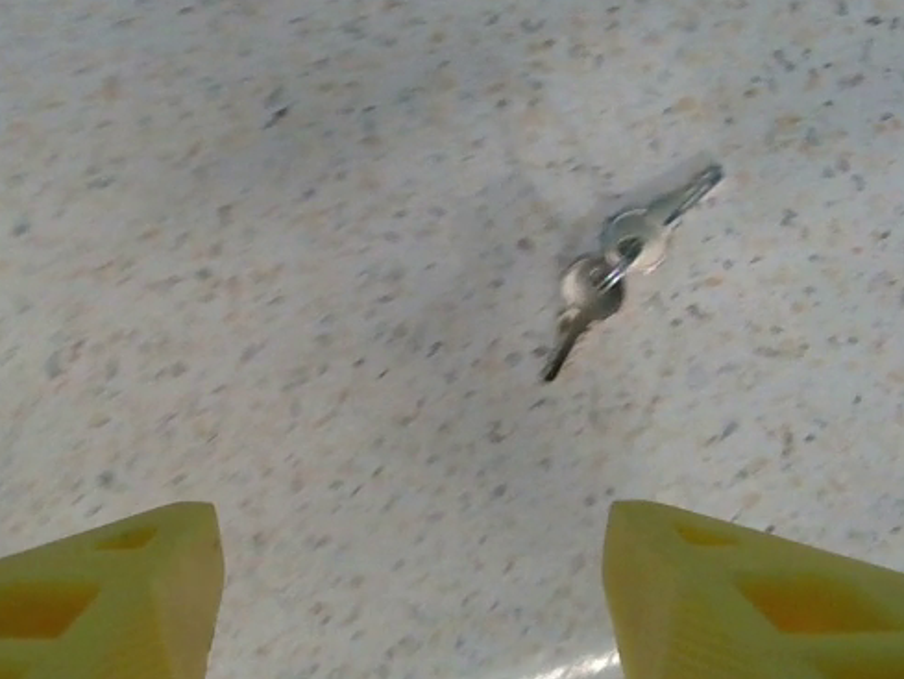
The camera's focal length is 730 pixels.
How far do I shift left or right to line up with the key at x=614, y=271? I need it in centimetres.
5 cm to the right to line up with the key at x=614, y=271.
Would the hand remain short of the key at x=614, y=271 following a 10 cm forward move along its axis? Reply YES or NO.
NO.
